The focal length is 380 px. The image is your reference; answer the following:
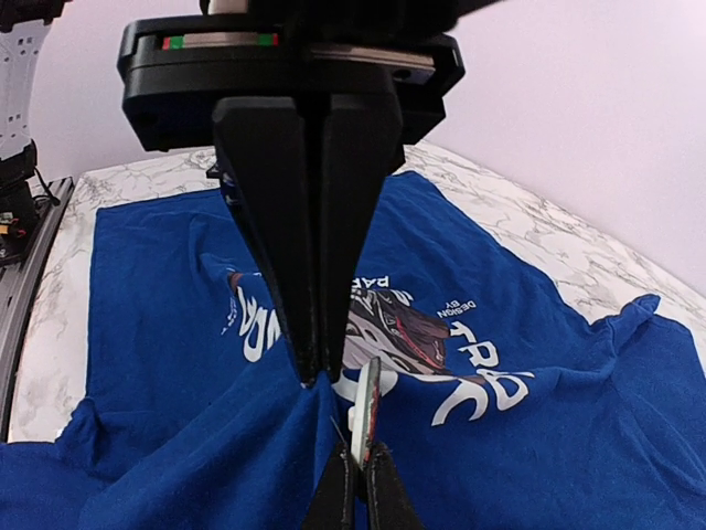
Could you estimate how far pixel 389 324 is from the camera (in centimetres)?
27.9

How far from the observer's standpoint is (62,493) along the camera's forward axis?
0.13 m

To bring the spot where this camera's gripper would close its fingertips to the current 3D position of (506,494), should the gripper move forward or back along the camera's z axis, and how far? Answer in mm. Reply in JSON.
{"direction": "forward", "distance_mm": 71}

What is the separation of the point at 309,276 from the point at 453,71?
0.08 meters

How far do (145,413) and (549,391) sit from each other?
10.33 inches

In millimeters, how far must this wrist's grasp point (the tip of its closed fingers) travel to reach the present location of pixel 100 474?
159

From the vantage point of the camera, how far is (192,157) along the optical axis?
611 millimetres

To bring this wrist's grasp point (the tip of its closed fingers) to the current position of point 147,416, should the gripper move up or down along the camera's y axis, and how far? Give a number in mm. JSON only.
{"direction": "down", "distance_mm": 39}

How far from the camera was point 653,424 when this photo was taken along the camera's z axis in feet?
0.66

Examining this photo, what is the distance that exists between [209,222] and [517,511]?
0.38 meters

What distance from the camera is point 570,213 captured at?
0.53 metres

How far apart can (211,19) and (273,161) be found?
4.4cm

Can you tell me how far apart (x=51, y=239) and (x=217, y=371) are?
13.98 inches

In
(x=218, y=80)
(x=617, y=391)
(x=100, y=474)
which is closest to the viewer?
(x=218, y=80)

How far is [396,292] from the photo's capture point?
0.32 metres

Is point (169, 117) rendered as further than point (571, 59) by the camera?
No

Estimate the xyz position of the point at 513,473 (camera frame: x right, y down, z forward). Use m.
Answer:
(0.090, 0.118, 0.176)

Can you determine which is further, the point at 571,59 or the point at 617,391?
the point at 571,59

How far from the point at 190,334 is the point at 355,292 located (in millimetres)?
138

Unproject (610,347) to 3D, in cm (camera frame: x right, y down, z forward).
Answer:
(21.8, 7.1, 26.4)

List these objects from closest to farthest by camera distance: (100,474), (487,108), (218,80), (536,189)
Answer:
1. (218,80)
2. (100,474)
3. (536,189)
4. (487,108)

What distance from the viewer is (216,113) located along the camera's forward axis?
7.8cm

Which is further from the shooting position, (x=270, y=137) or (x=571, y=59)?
(x=571, y=59)

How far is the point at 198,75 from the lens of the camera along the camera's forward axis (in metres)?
0.08

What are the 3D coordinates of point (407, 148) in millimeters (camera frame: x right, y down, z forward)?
(106, -230, 725)

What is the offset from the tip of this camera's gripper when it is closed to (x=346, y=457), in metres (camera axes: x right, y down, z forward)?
(-0.003, -0.009, -0.016)

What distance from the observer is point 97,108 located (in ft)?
1.79
